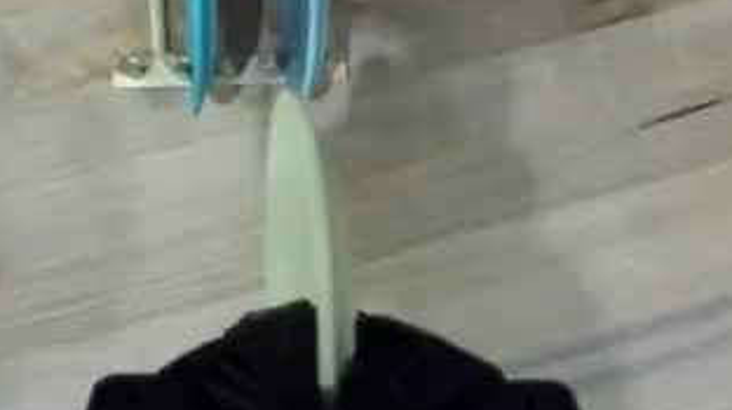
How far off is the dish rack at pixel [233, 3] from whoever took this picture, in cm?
47 cm
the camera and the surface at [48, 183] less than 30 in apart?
yes
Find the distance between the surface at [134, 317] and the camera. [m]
0.48 m
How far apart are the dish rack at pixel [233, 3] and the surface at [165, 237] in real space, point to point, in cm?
13 cm
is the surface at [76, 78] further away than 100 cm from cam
no
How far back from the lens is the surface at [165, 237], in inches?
19 in
